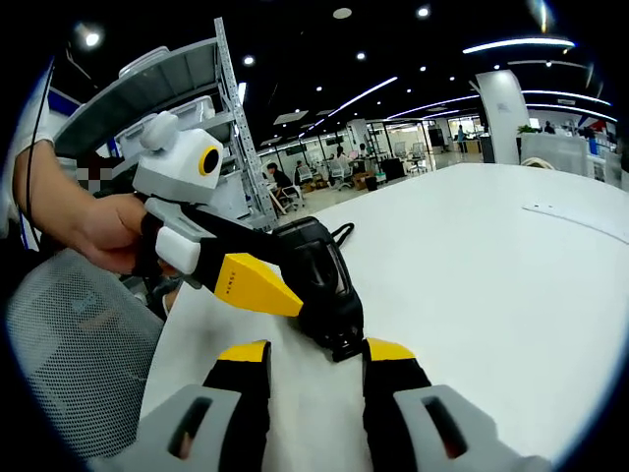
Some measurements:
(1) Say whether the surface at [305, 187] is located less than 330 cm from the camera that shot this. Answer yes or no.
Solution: no
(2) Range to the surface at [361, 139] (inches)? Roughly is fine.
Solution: 195 in
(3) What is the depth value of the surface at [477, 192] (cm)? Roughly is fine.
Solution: 35 cm
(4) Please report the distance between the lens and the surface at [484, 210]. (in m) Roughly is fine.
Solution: 0.27 m
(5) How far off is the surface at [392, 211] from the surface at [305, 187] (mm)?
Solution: 5130 mm
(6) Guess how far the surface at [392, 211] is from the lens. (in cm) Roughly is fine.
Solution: 39 cm
